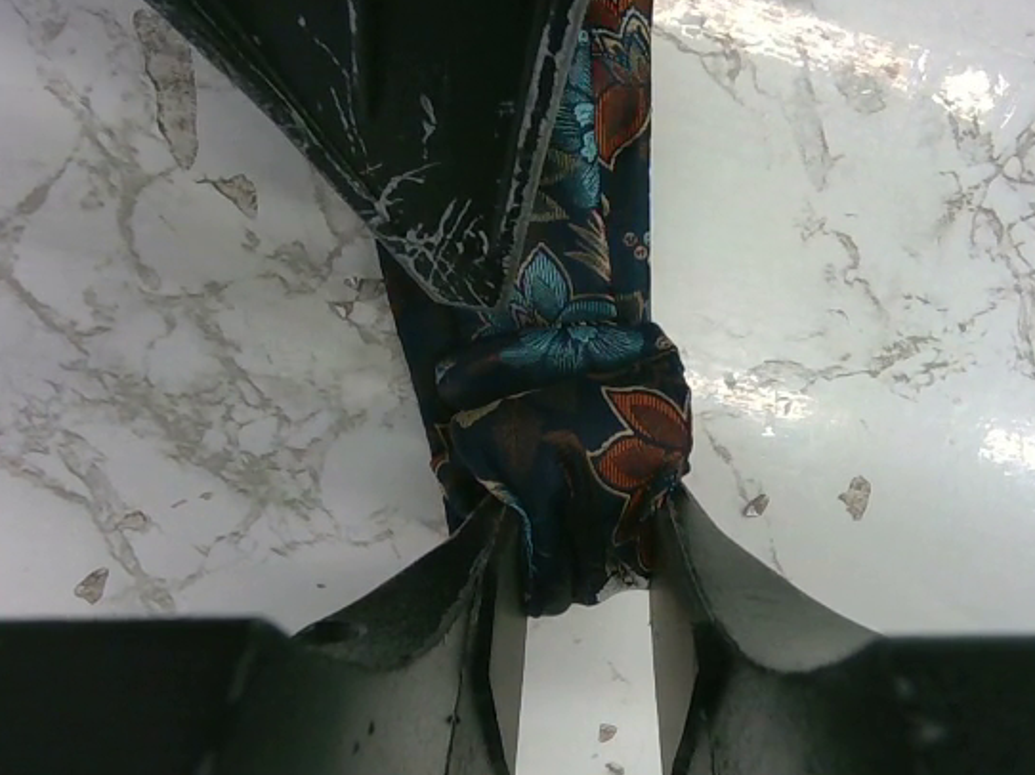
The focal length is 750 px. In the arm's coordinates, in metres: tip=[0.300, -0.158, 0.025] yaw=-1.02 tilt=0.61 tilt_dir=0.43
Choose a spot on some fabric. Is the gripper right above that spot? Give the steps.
Fabric: at (554, 396)
Spot straight below the gripper: (589, 487)
Error right in the picture: about -0.007 m
Error up in the picture: about 0.022 m
Picture right, in the arm's axes = (cos(yaw), sin(yaw)) = (cos(-1.02), sin(-1.02)) = (0.523, -0.852)
Picture up, in the arm's axes = (-sin(yaw), cos(yaw)) = (0.852, 0.523)
Move = error right * picture right + error up * picture up = -0.007 * (0.523, -0.852) + 0.022 * (0.852, 0.523) = (0.015, 0.017) m
Goal = tip + move = (0.300, -0.158) + (0.015, 0.017) = (0.315, -0.141) m
Distance to move = sqrt(0.015^2 + 0.017^2) = 0.023 m
Lined up (within 0.02 m)? 0.023 >= 0.02, so no
